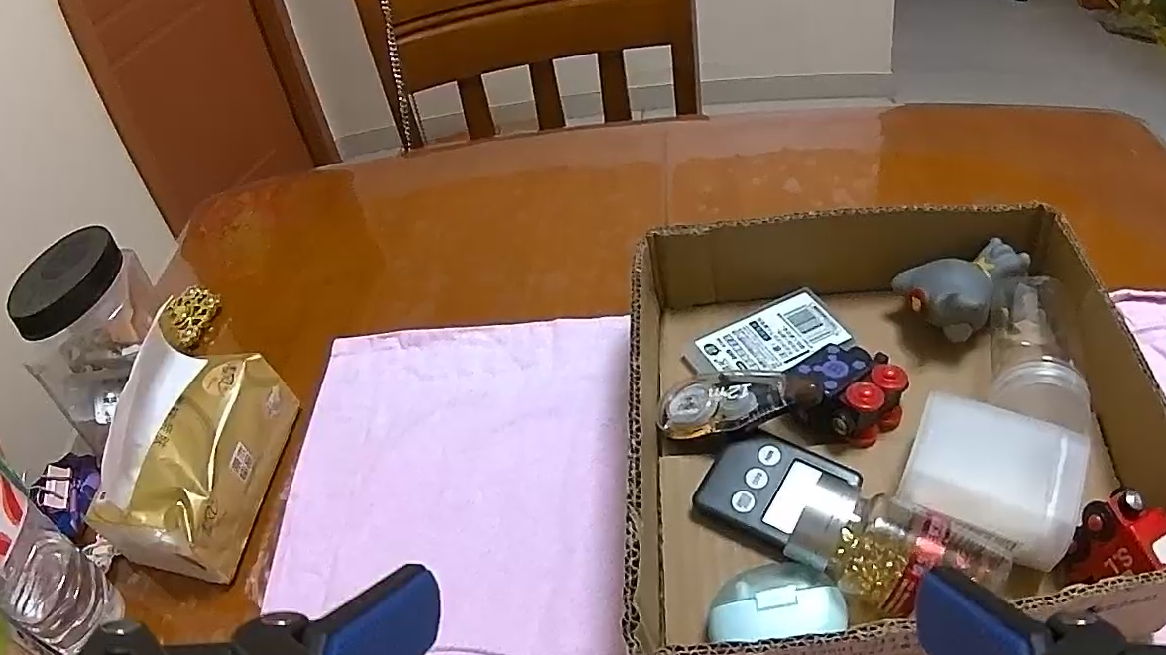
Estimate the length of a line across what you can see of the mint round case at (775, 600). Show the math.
True size ~ 5.6 cm
Endpoints: (710, 606), (843, 595)
Apparent size = sqrt((843 - 710)**2 + (606 - 595)**2) = 133 px
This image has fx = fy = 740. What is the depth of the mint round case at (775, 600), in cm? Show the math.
Depth = focal length * true size / apparent size = 740 * 5.6 / 133 = 31.2 cm
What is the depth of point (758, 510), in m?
0.338
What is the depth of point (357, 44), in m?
1.891
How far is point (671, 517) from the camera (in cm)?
35.2
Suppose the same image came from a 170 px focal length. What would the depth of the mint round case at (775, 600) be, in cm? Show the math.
Depth = focal length * true size / apparent size = 170 * 5.6 / 133 = 7.2 cm
